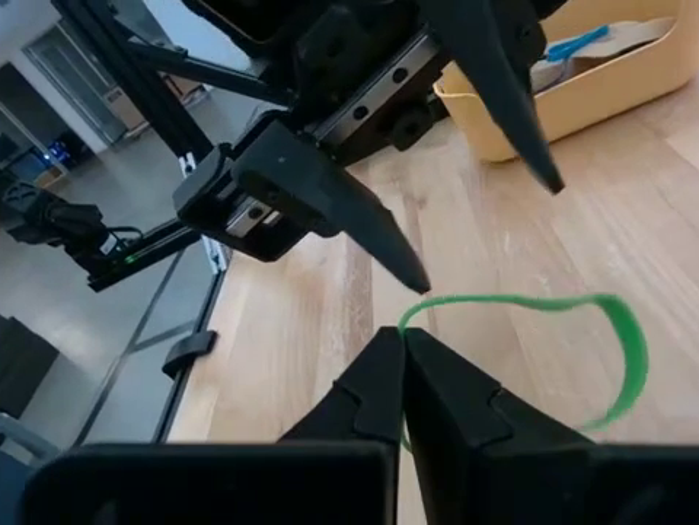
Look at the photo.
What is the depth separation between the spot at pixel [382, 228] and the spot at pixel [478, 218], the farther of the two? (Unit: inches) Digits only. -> 8.8
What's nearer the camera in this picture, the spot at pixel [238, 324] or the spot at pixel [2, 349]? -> spot at pixel [238, 324]
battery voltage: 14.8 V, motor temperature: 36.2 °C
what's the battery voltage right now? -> 14.8 V
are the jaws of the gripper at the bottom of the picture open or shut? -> they're shut, with the tips together.
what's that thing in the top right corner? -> a yellow bin with some items in it
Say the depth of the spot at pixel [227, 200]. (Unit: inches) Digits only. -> 7.9
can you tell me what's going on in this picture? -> a black gripper is holding a thin green strap over a wooden table, with another robot gripper above it and a room in the background.
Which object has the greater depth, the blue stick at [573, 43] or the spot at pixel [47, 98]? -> spot at pixel [47, 98]
